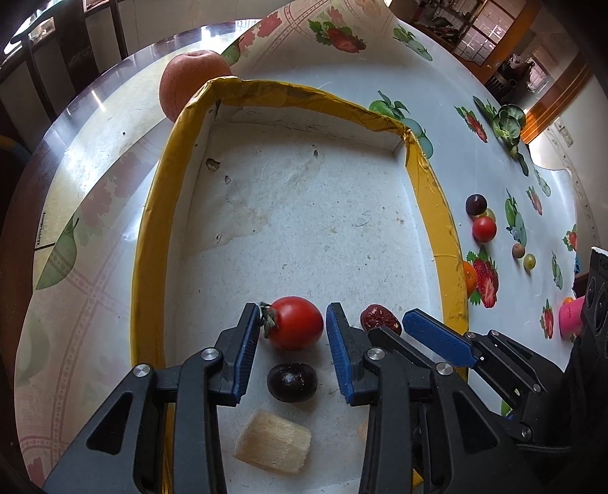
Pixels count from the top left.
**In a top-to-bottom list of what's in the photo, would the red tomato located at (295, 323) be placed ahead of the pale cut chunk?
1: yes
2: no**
1

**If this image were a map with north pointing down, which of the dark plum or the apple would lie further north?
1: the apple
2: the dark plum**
2

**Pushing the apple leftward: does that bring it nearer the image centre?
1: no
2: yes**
1

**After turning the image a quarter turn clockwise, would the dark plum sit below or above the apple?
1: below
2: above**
1

